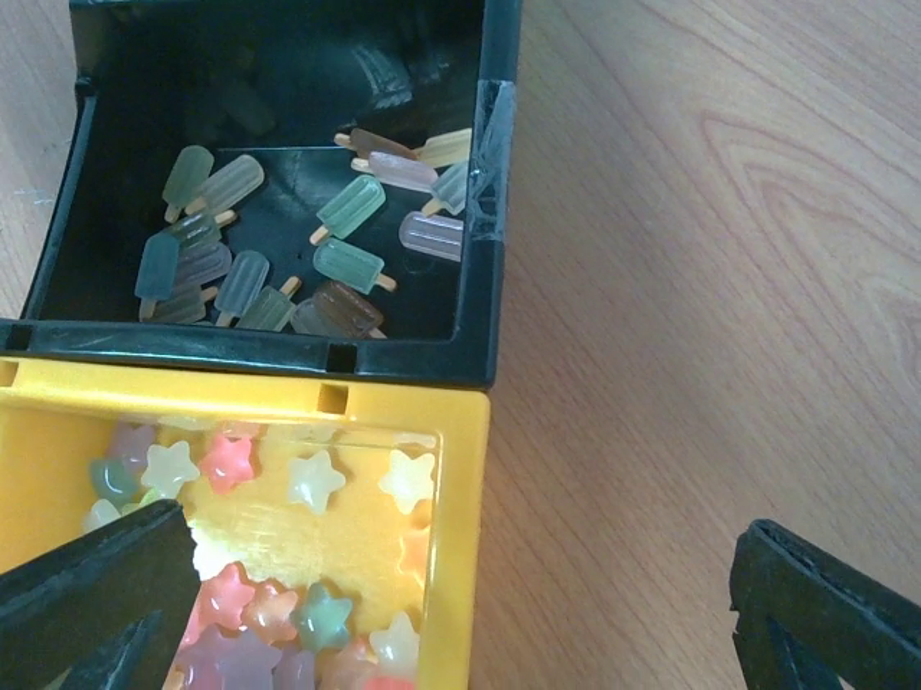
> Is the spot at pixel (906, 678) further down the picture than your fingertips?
Yes.
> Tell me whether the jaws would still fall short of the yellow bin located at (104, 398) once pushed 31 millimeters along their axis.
Yes.
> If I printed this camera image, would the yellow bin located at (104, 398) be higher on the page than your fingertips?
Yes.
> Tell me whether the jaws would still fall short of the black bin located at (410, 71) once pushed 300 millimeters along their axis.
No.
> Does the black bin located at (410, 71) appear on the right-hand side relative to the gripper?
No.
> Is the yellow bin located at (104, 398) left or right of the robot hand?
To grasp the yellow bin located at (104, 398), the jaws have to slide left.
